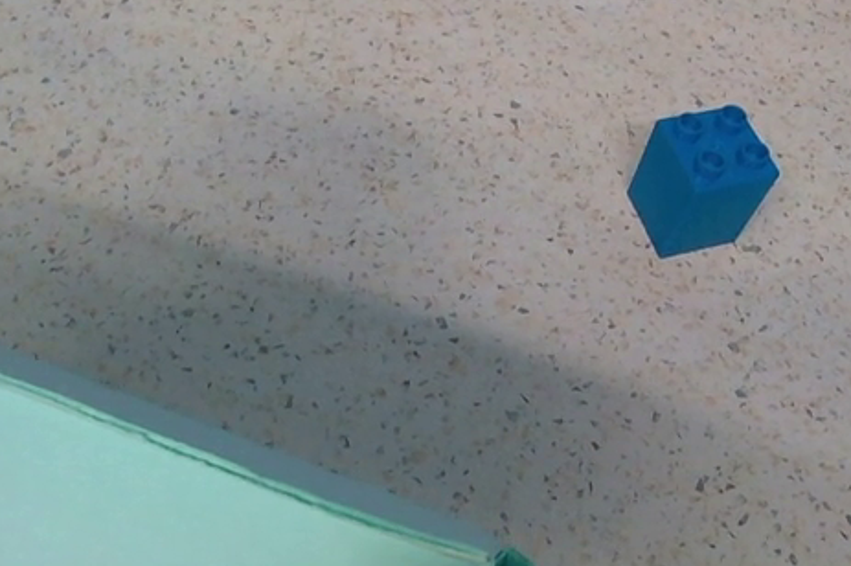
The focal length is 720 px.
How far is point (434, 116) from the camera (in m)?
0.28
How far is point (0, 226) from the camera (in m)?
0.24
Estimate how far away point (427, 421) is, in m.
0.23
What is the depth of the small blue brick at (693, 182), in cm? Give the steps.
Physical size ≈ 4.9 cm
Opposite edges: (636, 211), (766, 146)
Size in pixels = √((766 − 636)² + (211 − 146)²) = 145 px
Depth = focal length × physical size / size in pixels = 720 × 4.9 / 145 = 24.3 cm
